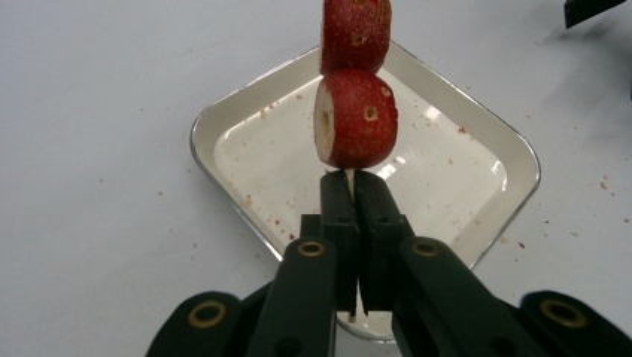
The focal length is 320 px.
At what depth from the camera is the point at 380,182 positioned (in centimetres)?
9.5

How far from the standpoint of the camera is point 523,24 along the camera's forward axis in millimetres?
275

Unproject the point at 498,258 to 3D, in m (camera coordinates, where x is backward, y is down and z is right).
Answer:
(-0.168, 0.042, 0.095)

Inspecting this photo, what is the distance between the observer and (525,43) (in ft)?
0.860

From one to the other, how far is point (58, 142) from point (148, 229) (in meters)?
0.078

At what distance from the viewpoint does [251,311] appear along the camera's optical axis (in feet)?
0.204

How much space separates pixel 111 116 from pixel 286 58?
0.117m

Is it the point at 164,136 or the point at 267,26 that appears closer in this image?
the point at 164,136

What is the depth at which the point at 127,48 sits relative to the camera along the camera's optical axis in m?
0.217

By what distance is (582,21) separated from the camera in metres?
0.259

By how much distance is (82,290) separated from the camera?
0.464ft

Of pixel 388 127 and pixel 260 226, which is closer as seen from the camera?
pixel 388 127

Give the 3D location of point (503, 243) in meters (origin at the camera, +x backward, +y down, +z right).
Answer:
(-0.172, 0.035, 0.100)

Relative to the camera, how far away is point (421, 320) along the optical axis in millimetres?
64

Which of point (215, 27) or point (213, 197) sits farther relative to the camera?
point (215, 27)

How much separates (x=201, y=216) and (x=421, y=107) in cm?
15.0

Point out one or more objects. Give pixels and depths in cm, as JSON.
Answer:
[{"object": "skewer", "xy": [351, 95], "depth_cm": 8.8}]

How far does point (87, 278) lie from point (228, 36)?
0.578 feet
